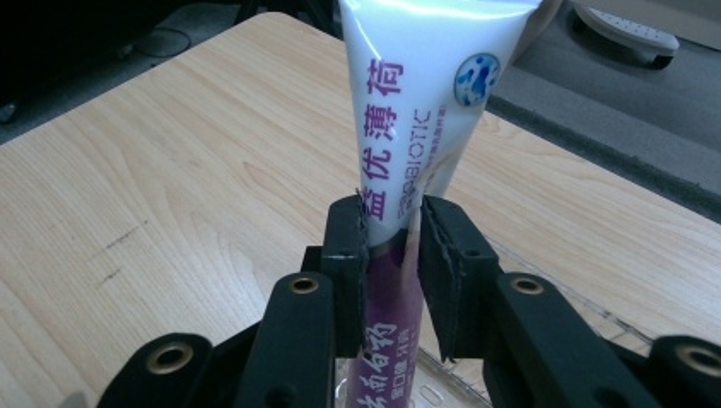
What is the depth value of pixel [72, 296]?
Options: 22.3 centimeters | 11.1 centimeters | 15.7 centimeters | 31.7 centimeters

22.3 centimeters

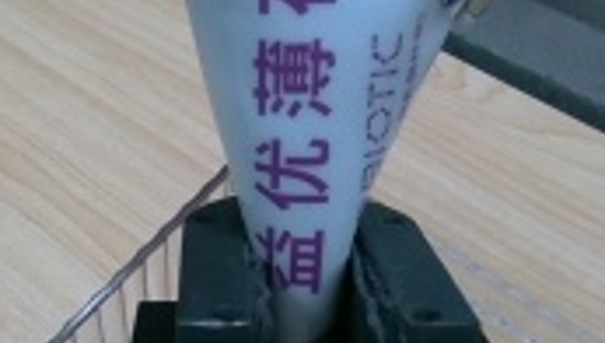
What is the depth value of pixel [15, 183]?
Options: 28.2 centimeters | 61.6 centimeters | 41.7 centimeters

28.2 centimeters

